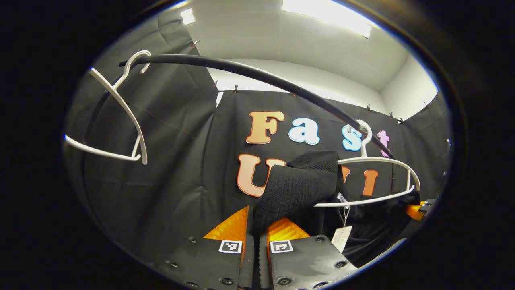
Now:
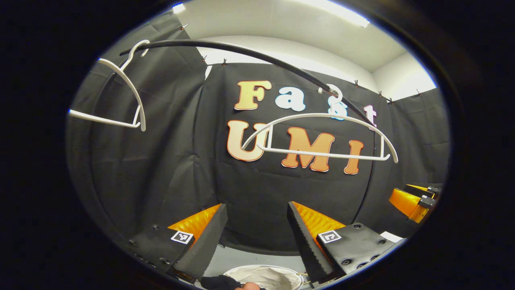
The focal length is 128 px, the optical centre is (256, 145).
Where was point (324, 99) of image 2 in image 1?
[338, 130]
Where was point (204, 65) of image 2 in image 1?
[215, 90]
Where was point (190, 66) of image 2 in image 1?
[201, 90]
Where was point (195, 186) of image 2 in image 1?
[200, 217]
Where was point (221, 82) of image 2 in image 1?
[233, 111]
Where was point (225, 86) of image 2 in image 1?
[236, 115]
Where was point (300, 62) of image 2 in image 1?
[311, 88]
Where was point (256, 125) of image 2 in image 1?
[268, 161]
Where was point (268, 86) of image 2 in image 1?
[281, 117]
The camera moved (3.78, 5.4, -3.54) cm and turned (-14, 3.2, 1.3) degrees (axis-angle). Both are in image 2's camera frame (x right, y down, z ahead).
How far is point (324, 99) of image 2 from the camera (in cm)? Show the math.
Same point in image 1: (338, 130)
Lens distortion: too large to triangulate
Estimated depth ≈ 80.3 cm
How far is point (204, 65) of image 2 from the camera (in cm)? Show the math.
Same point in image 1: (215, 90)
Lens distortion: too large to triangulate
Estimated depth ≈ 92.6 cm
